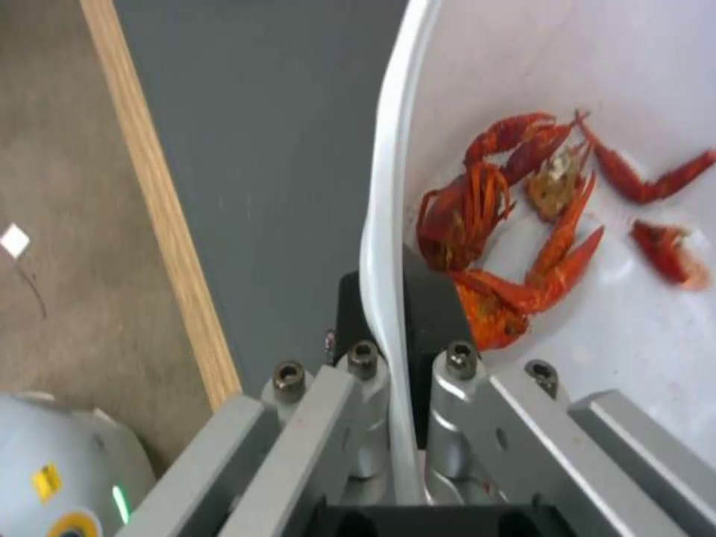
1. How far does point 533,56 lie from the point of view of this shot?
Somewhere near 16.8cm.
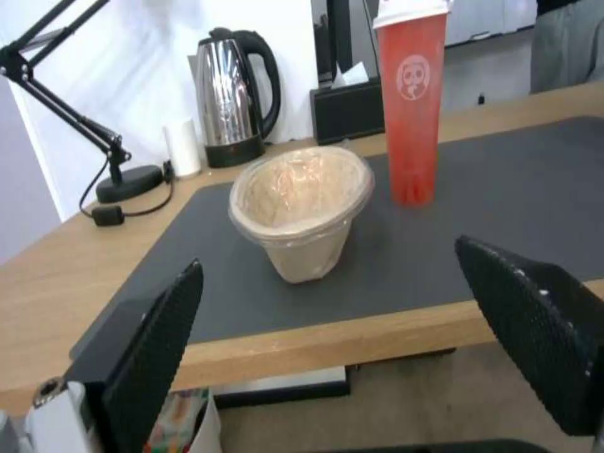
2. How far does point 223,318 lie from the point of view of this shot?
Somewhere near 28.4cm.
